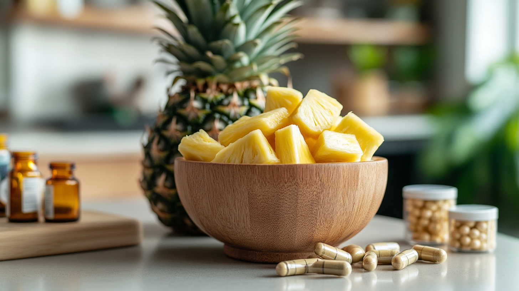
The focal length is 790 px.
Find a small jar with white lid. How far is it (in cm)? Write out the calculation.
Position in the image: (427, 213)
Endpoints: (422, 244), (432, 185)
Size in pixels = √((432 − 422)² + (244 − 185)²) = 60 px
Physical size ≈ 4.6 cm
Depth = focal length × physical size ÷ size in pixels = 790 × 4.6 ÷ 60 = 60.6 cm
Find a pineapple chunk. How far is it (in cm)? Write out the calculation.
Position in the image: (255, 124)
Endpoints: (218, 137), (288, 116)
Size in pixels = √((288 − 218)² + (137 − 116)²) = 73 px
Physical size ≈ 4.9 cm
Depth = focal length × physical size ÷ size in pixels = 790 × 4.9 ÷ 73 = 53.0 cm
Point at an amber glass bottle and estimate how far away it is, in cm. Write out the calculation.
Position in the image: (24, 188)
Endpoints: (22, 221), (26, 152)
Size in pixels = √((26 − 22)² + (221 − 152)²) = 69 px
Physical size ≈ 5.3 cm
Depth = focal length × physical size ÷ size in pixels = 790 × 5.3 ÷ 69 = 60.7 cm
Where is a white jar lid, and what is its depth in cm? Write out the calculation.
Position in the image: (430, 192)
Endpoints: (401, 191), (457, 192)
Size in pixels = √((457 − 401)² + (192 − 191)²) = 56 px
Physical size ≈ 4.3 cm
Depth = focal length × physical size ÷ size in pixels = 790 × 4.3 ÷ 56 = 60.7 cm
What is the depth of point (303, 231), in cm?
51.7
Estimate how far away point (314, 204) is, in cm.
51.1
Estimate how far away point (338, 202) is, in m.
0.515
